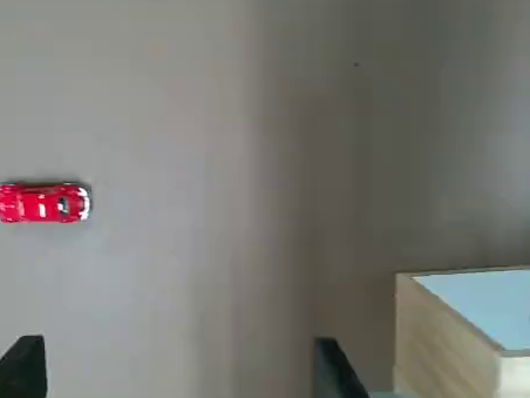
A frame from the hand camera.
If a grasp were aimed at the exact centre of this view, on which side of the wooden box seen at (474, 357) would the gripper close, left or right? Left
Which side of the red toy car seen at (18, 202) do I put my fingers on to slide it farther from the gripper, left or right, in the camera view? Right
